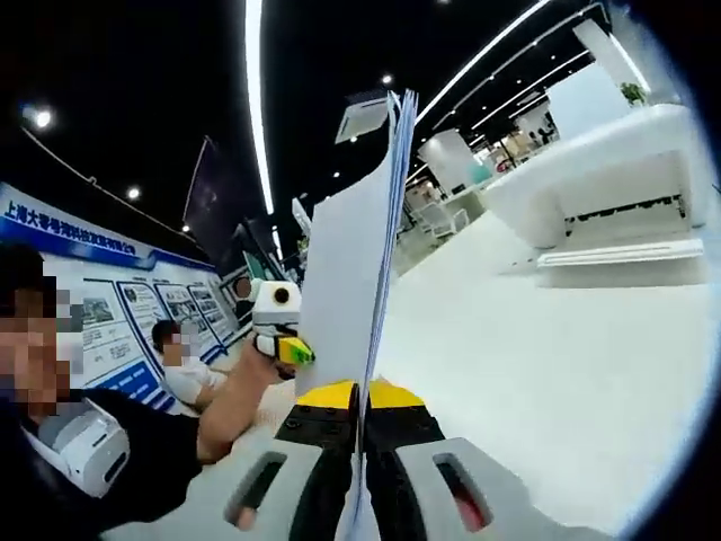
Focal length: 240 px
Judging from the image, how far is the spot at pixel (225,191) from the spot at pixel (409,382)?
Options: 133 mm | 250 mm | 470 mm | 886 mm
886 mm
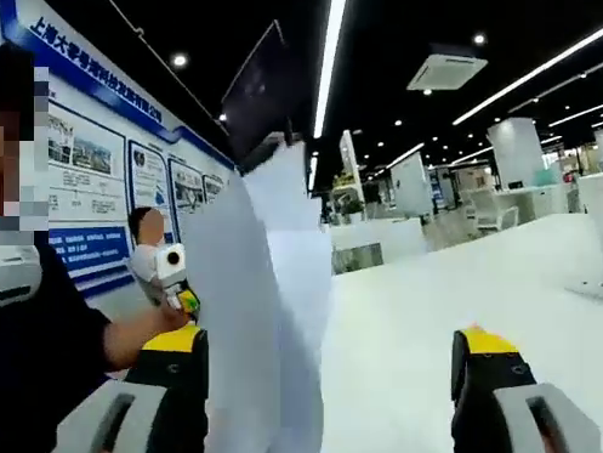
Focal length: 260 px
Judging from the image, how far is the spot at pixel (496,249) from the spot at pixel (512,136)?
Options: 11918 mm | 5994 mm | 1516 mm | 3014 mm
5994 mm
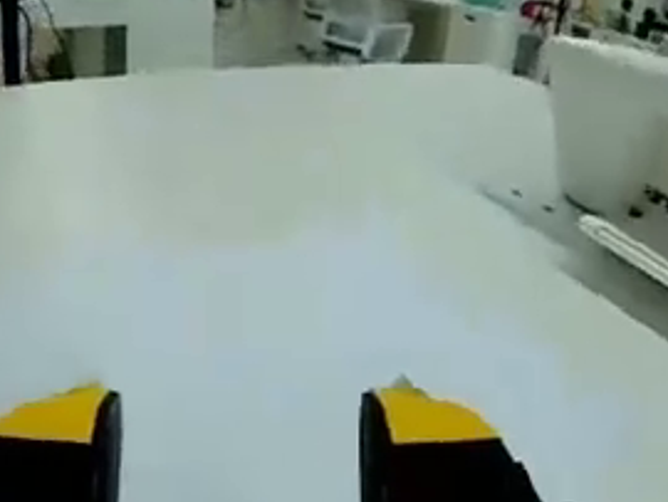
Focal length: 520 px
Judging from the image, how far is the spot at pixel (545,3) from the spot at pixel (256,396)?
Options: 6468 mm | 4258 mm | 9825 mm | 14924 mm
4258 mm
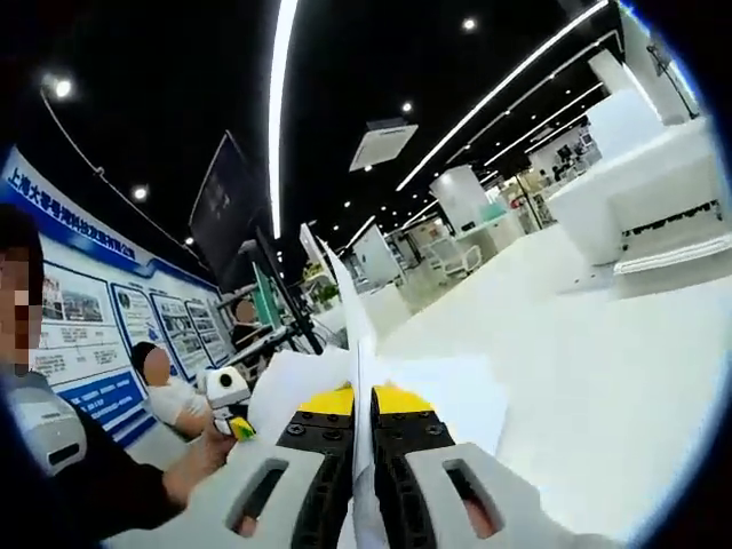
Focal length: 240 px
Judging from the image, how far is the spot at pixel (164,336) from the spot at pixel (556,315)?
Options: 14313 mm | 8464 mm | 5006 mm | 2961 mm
2961 mm
